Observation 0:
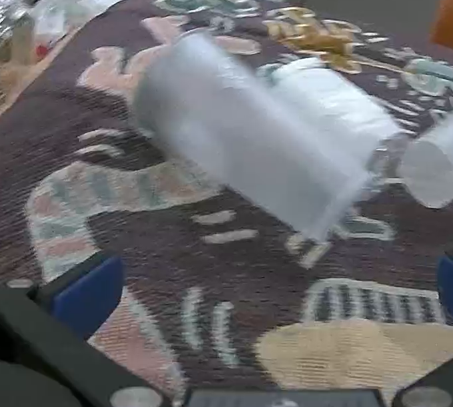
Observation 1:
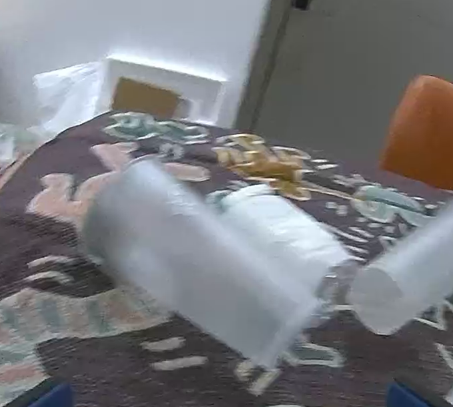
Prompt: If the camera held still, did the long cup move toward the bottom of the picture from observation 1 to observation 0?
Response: no

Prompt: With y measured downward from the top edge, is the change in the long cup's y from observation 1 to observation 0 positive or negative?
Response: negative

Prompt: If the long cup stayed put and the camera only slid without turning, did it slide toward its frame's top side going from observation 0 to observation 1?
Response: yes

